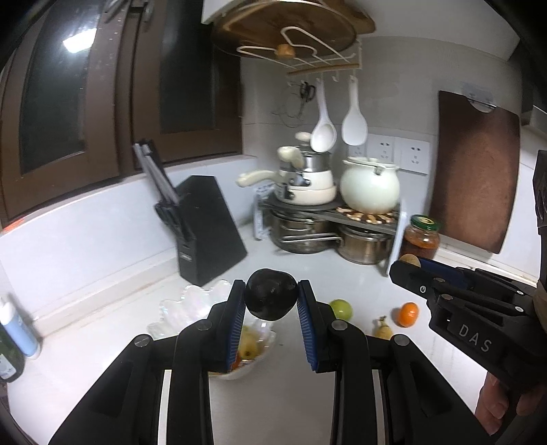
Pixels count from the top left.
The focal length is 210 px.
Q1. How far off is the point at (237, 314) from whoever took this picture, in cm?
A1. The distance between the lens and the point at (237, 314) is 8.9 cm.

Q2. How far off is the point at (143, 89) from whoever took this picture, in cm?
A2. The distance between the lens and the point at (143, 89) is 35.4 cm.

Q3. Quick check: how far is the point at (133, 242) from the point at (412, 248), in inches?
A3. distance from the point at (133, 242) to the point at (412, 248) is roughly 25.1 in

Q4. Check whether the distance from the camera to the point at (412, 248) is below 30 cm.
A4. nope

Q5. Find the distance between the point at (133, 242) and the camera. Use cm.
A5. The distance between the lens and the point at (133, 242) is 40.5 cm.

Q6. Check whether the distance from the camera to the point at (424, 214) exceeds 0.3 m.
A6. yep

